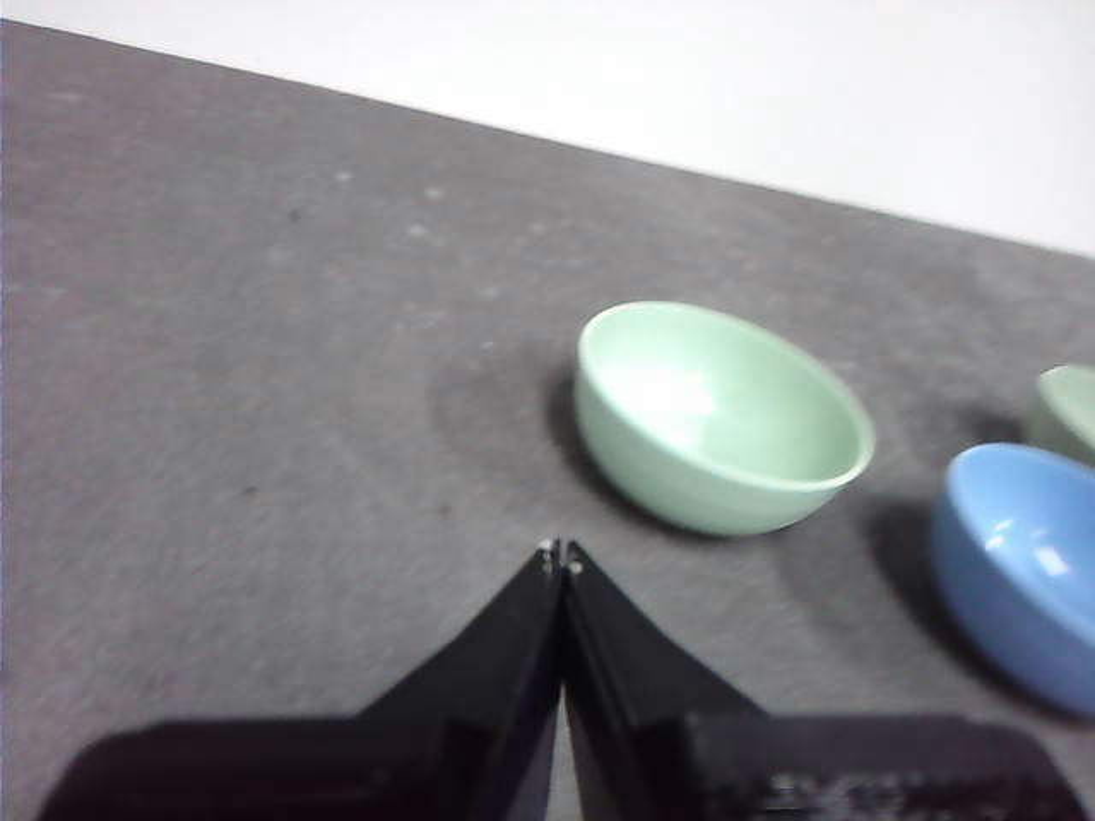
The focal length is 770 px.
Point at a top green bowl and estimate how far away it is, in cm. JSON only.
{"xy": [716, 423], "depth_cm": 40.4}
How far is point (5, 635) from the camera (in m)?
0.225
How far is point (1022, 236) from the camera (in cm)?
96.7
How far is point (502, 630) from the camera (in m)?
0.098
